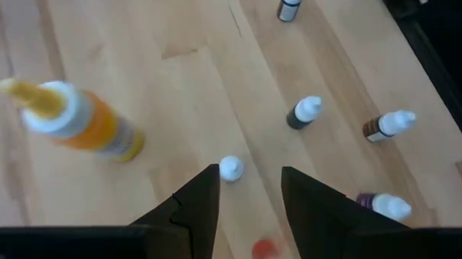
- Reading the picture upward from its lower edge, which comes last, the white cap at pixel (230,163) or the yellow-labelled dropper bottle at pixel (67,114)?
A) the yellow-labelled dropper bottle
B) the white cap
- A) the yellow-labelled dropper bottle
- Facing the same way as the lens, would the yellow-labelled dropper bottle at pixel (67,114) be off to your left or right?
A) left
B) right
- A) left
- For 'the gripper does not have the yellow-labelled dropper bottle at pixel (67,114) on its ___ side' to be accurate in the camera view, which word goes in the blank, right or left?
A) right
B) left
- A) right
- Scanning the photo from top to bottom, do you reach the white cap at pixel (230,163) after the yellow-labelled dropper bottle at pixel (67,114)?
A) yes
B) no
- A) yes
